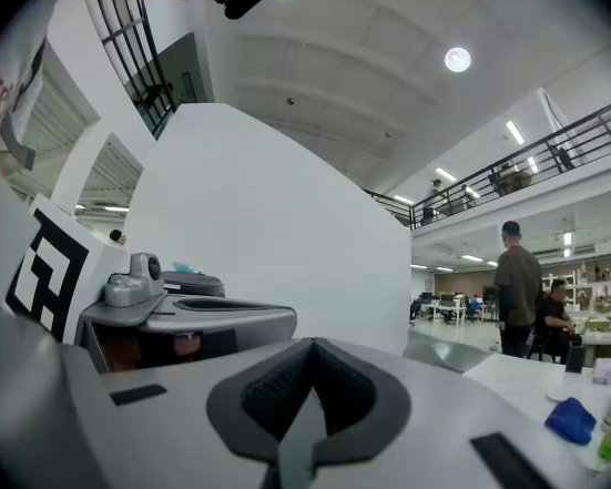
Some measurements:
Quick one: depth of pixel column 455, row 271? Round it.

6.7 m

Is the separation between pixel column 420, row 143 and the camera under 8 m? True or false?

true

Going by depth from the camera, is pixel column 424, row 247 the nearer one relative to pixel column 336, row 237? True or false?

false

